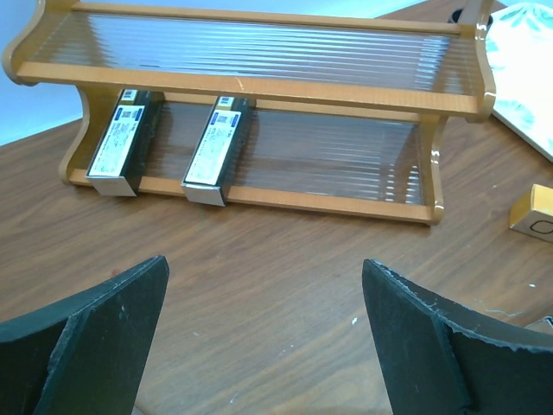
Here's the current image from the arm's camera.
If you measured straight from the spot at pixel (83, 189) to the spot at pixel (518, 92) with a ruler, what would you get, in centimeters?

68.7 centimeters

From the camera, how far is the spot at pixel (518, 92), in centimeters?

54.4 centimeters

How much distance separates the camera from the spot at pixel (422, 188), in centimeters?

44.9 centimeters

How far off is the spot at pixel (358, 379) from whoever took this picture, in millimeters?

338 millimeters

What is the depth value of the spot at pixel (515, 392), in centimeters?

5.5 centimeters

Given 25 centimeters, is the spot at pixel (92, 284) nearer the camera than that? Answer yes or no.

no

